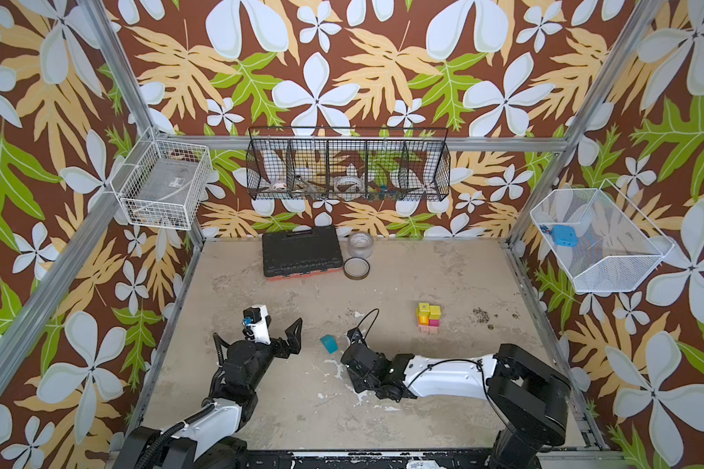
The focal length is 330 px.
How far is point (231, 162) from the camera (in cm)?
101.1
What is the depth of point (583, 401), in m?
0.908
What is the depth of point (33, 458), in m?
0.576
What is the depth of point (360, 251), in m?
1.167
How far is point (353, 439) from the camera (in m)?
0.809
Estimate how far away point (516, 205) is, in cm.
115.2
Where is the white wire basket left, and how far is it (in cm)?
(161, 184), 86.6 cm
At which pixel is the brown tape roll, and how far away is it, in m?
(357, 268), 1.142 m
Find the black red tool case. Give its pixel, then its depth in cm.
(293, 253), 113.0 cm
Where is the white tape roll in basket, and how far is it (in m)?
(347, 183), 1.008 m
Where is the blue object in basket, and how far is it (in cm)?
(566, 235), 87.4 cm
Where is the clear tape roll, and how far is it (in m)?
(360, 244), 1.212 m
